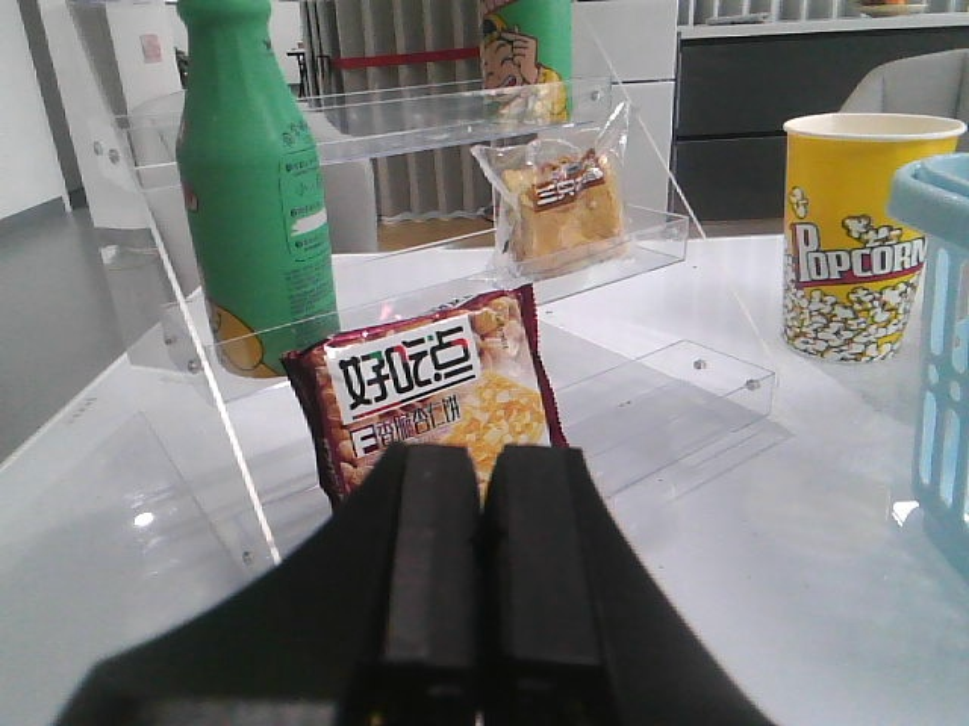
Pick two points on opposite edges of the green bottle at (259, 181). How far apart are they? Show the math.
Real size ≈ 6.4 cm
Opposite edges: (185, 196), (322, 170)
Apparent size = sqrt((322 - 185)^2 + (196 - 170)^2) = 139 px
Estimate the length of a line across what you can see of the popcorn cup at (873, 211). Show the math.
Real size ≈ 19.4 cm
Opposite edges: (872, 361), (875, 114)
Apparent size = sqrt((875 - 872)^2 + (361 - 114)^2) = 247 px
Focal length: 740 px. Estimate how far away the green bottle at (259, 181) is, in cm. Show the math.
Depth = focal length * real size / apparent size = 740 * 6.4 / 139 = 34.1 cm
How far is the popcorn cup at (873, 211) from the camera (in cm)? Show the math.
Depth = focal length * real size / apparent size = 740 * 19.4 / 247 = 58.1 cm
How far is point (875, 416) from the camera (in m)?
0.508
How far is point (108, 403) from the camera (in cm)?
58.8
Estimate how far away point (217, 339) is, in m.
0.380
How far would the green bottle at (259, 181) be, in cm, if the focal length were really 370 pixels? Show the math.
Depth = focal length * real size / apparent size = 370 * 6.4 / 139 = 17.0 cm
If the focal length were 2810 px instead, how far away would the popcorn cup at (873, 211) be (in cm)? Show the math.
Depth = focal length * real size / apparent size = 2810 * 19.4 / 247 = 220.7 cm
